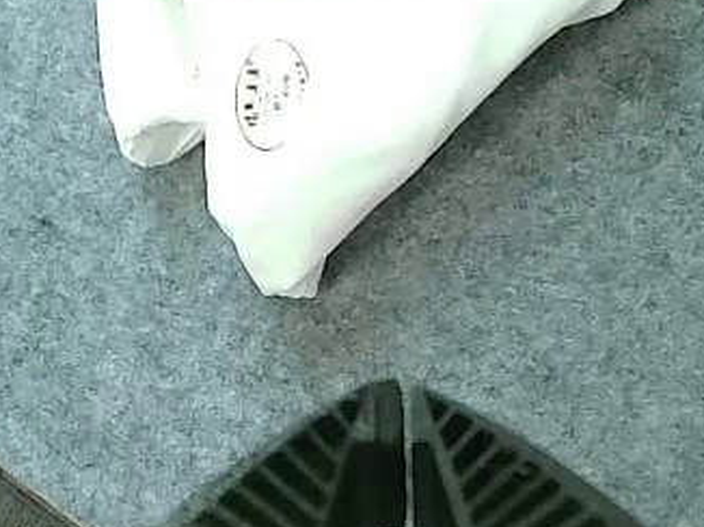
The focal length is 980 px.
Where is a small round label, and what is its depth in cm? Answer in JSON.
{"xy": [271, 87], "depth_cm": 22.5}
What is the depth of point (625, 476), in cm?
22.4
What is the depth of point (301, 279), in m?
0.232
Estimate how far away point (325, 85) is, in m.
0.220
